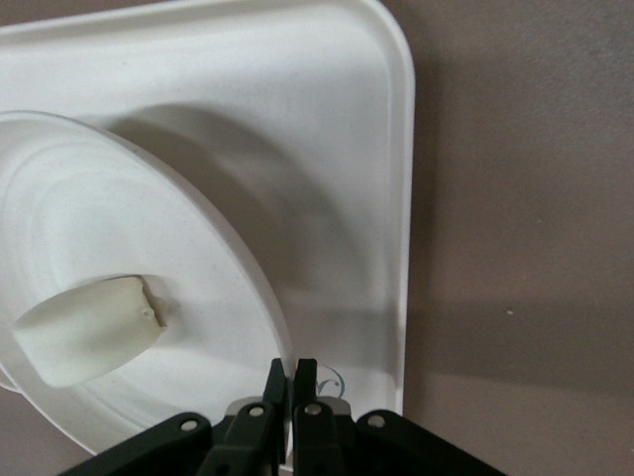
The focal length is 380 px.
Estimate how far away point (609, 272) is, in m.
0.133
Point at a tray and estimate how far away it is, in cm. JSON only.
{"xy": [376, 149], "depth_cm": 14.4}
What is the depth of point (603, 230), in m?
0.129
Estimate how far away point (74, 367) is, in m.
0.182
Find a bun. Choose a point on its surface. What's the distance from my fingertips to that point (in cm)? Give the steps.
Where the fingertips would meet: at (294, 379), depth ≈ 16.4 cm
Bun: at (84, 332), depth ≈ 18.2 cm
Ahead = object depth − fingertip depth = 18.2 − 16.4 = 1.8 cm
Right of the fingertips ≈ -10.2 cm
Down from the fingertips ≈ -1.5 cm
Total distance = √(ahead² + right² + down²) = √(1.8² + (-10.2)² + (-1.5)²) = 10.5 cm
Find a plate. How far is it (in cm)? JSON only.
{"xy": [119, 238], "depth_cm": 19.9}
